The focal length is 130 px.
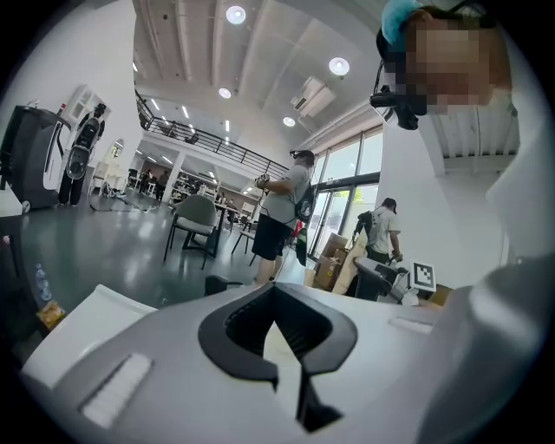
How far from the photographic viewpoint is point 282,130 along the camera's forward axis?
6056 mm

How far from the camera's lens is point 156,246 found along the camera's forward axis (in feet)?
4.335

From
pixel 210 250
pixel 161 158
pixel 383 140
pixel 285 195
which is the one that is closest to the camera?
pixel 285 195

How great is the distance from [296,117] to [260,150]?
230.6 cm

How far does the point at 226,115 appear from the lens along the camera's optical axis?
17.873 ft

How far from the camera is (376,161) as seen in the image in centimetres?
279.7

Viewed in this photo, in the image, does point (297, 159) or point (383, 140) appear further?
point (383, 140)

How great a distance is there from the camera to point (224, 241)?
2743mm

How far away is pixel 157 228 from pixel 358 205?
14.720 feet

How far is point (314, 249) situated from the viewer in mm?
4029

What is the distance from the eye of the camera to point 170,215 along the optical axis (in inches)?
119.91

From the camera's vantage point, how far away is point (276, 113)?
5.225 metres

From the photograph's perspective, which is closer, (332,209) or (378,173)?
(378,173)

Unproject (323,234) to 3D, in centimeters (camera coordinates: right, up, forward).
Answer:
(158.7, -48.8, 391.6)

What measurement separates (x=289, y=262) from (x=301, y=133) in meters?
5.999

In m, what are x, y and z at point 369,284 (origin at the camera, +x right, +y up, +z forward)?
(0.219, -0.148, 0.239)

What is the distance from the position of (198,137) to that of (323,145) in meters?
5.759
